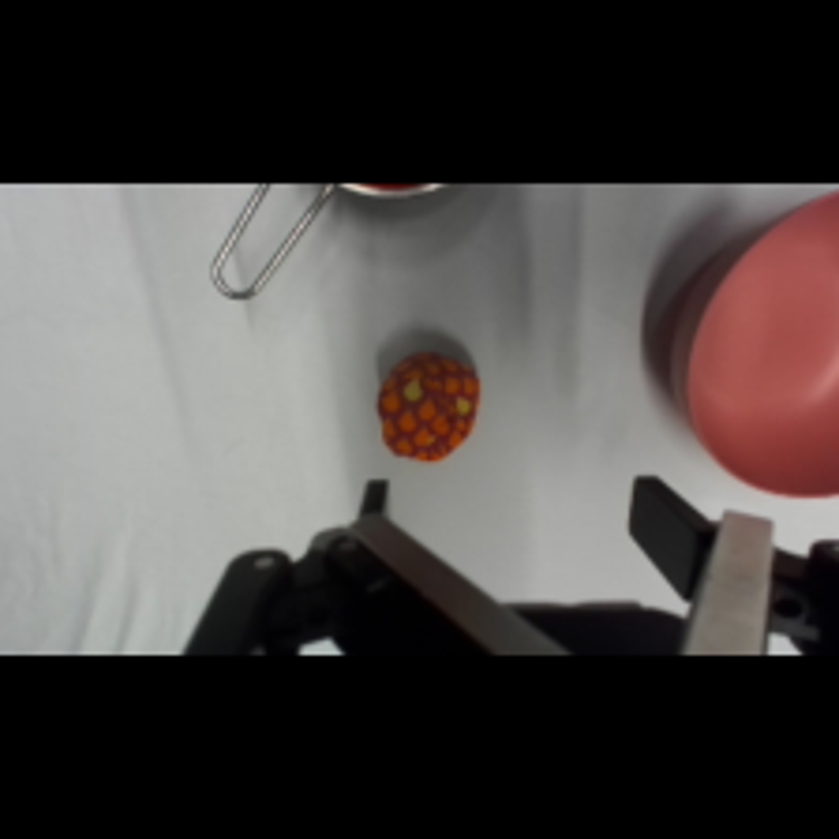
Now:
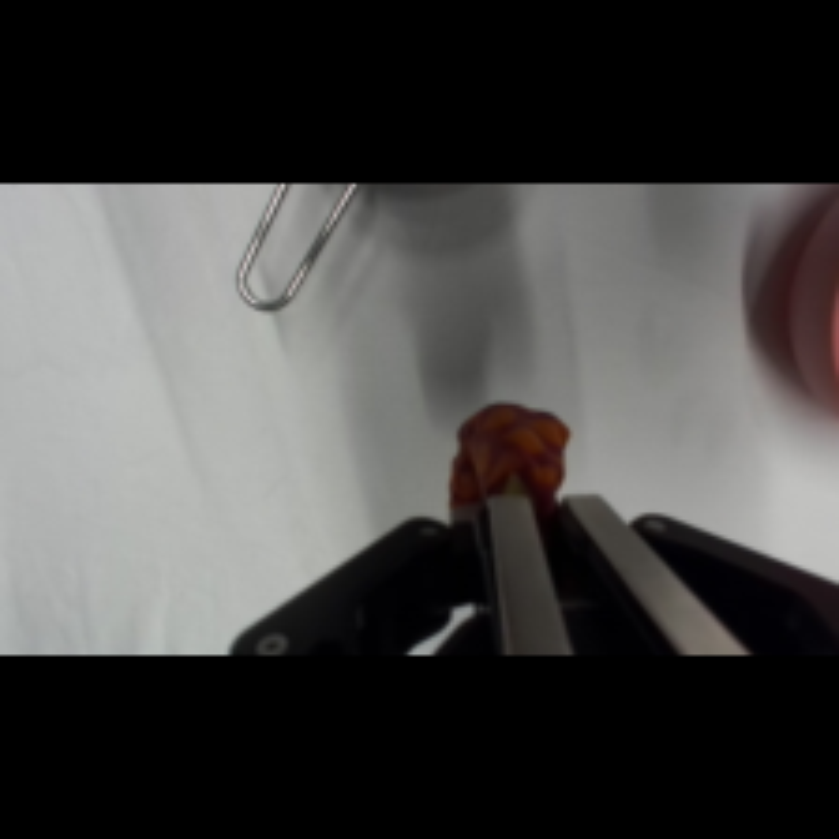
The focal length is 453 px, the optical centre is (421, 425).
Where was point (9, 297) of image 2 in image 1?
[3, 257]
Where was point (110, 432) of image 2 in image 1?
[89, 386]
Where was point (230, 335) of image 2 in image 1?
[204, 314]
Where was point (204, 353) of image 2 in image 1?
[179, 327]
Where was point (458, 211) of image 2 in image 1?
[411, 234]
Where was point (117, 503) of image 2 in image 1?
[92, 449]
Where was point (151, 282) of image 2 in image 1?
[137, 260]
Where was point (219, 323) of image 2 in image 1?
[195, 303]
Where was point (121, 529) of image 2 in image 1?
[94, 472]
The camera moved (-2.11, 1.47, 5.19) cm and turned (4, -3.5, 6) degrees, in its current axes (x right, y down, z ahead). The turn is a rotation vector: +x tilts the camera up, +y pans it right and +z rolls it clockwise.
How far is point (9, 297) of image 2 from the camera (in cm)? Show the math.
Same point in image 1: (3, 257)
Lens distortion: small
Without the rotation = (3, 257) rotated by (-4, 3.5, -6) degrees = (46, 339)
Parallax in y = 339 - 297 = 42 px
Pixels from centre = 339 - 425 = -86 px
Depth = (focal length * move down - pixels from centre * move ahead) / parallax = (453 * 1.47 - (-86) * 5.19) / 42 = (665.91 - (-446.34)) / 42 = 1112.25 / 42 = 26.5 cm
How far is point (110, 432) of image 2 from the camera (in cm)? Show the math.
Same point in image 1: (89, 386)
Lens distortion: small
Without the rotation = (89, 386) rotated by (-4, 3.5, -6) degrees = (129, 451)
Parallax in x = 129 - 110 = 19 px
Pixels from centre = 129 - 421 = -292 px
Depth = (focal length * move right - pixels from centre * move ahead) / parallax = (453 * (-2.11) - (-292) * 5.19) / 19 = (-955.83 - (-1515.48)) / 19 = 559.65 / 19 = 29.5 cm
